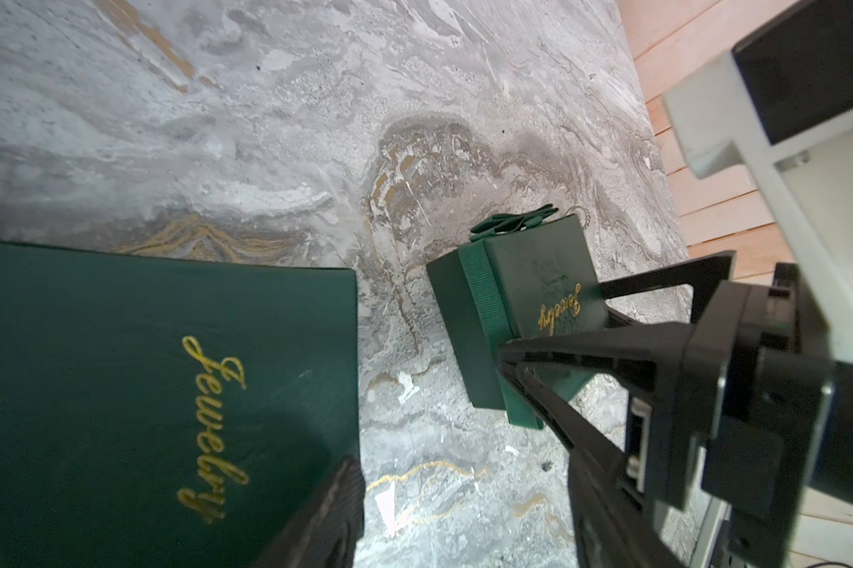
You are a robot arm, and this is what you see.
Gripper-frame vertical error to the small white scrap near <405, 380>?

2.9 centimetres down

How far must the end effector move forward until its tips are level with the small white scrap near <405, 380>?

6.3 centimetres

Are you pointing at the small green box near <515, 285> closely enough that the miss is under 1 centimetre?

No

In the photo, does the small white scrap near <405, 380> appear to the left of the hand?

Yes

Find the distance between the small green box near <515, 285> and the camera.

15.3 centimetres

